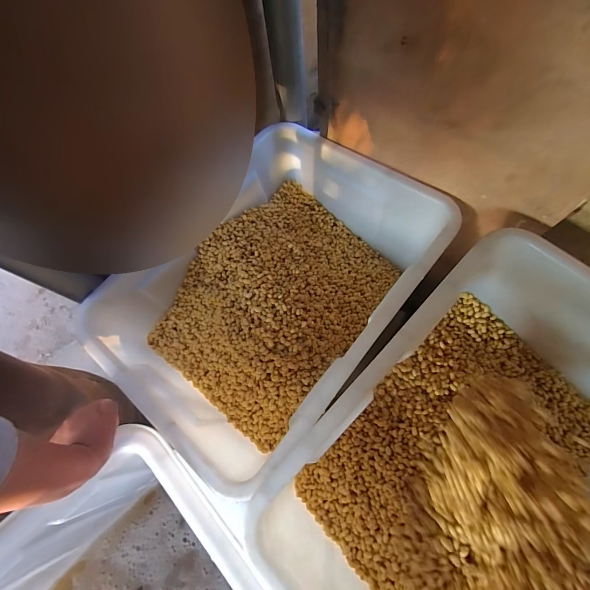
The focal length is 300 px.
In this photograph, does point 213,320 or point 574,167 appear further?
point 213,320

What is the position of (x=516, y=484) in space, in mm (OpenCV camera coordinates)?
(277, 237, 378)

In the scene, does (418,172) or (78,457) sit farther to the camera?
(418,172)

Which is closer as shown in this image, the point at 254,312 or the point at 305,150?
the point at 254,312

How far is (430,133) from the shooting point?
488 mm

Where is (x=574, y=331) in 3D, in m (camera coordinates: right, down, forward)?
(0.454, 0.059, 0.492)

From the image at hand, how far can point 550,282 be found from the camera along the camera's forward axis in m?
0.461

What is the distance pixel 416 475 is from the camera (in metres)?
0.474

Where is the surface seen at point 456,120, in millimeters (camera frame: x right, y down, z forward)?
(235, -254, 440)

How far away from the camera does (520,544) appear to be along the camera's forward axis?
37.2 cm

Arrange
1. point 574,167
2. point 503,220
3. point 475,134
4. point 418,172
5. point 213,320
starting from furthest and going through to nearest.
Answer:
point 213,320, point 418,172, point 503,220, point 475,134, point 574,167

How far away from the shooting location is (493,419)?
1.397 ft

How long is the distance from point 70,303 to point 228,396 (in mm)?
1228

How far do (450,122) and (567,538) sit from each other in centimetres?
55.2

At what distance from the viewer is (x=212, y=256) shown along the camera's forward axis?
669mm

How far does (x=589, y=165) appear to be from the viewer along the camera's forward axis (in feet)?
1.215

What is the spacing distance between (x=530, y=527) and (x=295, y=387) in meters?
0.368

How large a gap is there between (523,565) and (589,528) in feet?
0.280

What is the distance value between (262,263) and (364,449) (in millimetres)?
410

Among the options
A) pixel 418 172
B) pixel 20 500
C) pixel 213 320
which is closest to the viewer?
pixel 20 500

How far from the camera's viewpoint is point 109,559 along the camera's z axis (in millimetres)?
688

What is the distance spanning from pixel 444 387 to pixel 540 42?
482 mm

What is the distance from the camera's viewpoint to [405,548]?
44.6 cm
